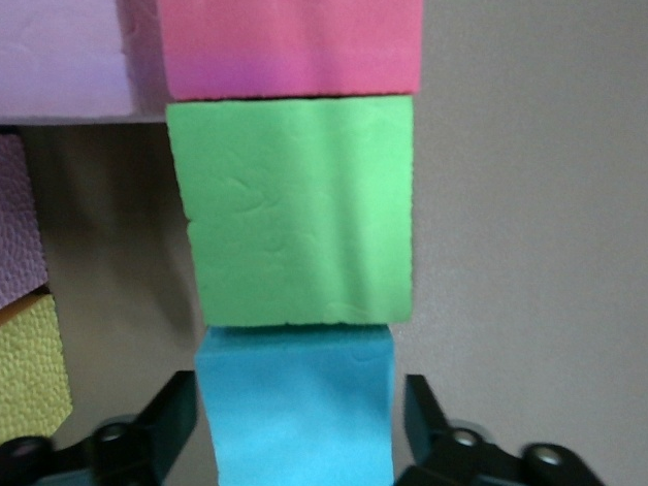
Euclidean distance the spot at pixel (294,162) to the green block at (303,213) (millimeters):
13
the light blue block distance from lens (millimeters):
119
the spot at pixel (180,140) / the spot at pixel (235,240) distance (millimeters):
28
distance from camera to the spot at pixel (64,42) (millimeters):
91
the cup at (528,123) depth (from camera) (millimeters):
no cup in this image
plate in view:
NO
